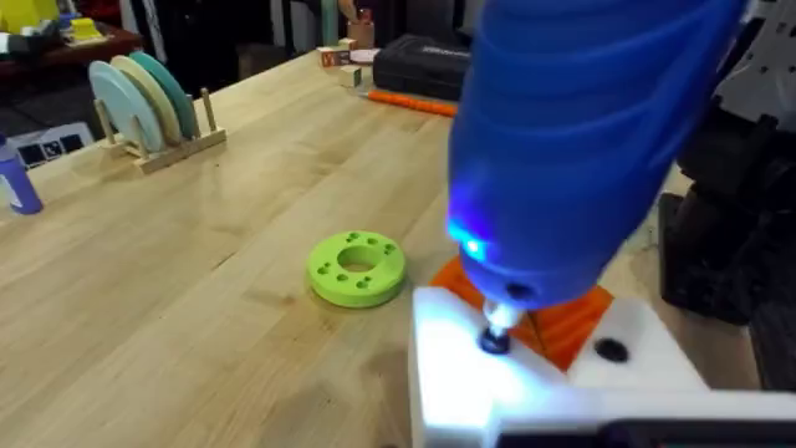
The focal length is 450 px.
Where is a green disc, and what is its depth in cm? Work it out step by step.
Position in the image: (357, 261)
Edges: (307, 270), (404, 270)
Size in the image = 404 - 307 = 97 px
Real size ~ 8.6 cm
Distance from the camera = focal length * real size / size in the image = 450 * 8.6 / 97 = 39.9 cm
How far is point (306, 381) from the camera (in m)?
0.33
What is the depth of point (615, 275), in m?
0.44
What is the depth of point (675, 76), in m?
0.07
